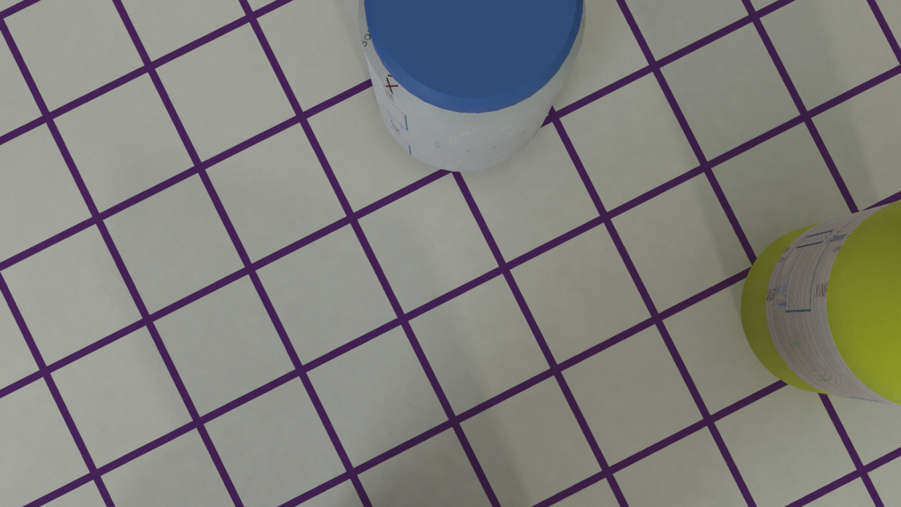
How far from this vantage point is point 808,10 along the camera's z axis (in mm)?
531

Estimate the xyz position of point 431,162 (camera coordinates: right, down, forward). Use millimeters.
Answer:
(-6, -32, 510)

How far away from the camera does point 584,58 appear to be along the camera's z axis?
53.0 centimetres

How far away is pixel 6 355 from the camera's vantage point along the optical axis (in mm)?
522

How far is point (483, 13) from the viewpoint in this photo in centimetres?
38.5

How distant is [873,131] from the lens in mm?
529

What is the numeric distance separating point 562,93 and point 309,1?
0.097m

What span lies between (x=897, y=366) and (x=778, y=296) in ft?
0.301

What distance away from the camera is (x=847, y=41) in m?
0.531

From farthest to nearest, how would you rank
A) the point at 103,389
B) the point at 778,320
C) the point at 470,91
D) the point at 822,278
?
1. the point at 103,389
2. the point at 778,320
3. the point at 822,278
4. the point at 470,91

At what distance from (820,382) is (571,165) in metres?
0.122

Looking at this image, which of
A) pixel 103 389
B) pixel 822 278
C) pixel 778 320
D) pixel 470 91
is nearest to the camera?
pixel 470 91

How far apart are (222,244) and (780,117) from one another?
0.205 m

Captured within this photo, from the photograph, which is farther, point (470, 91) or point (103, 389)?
point (103, 389)

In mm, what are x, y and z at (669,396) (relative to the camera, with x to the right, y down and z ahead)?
(78, 51, 524)

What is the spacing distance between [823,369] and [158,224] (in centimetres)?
23.6

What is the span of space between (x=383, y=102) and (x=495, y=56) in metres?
0.072

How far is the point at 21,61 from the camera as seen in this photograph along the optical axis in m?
0.527

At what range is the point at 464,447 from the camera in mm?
522

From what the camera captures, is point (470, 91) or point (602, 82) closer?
point (470, 91)

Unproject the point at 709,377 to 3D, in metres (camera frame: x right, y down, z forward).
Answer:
(0.092, 0.044, 0.524)

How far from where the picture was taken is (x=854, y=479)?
0.523 meters

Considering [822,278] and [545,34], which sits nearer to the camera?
[545,34]
